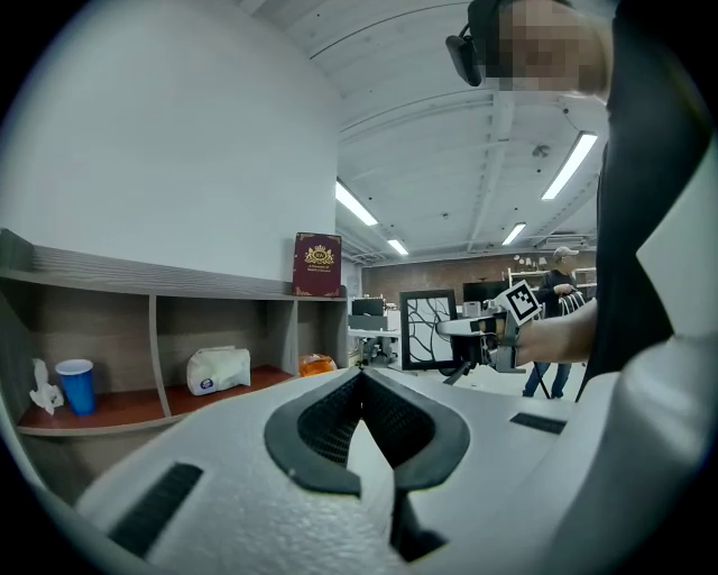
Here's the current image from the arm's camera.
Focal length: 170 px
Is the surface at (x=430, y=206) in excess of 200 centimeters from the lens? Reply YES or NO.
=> YES.
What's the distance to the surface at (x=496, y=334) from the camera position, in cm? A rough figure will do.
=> 24 centimeters.
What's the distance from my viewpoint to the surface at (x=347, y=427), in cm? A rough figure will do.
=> 9 centimeters.
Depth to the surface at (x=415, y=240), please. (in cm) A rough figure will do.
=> 435 centimeters.
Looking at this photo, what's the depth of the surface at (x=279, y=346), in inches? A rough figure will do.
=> 17 inches.
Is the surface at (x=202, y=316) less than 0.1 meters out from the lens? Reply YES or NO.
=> NO.
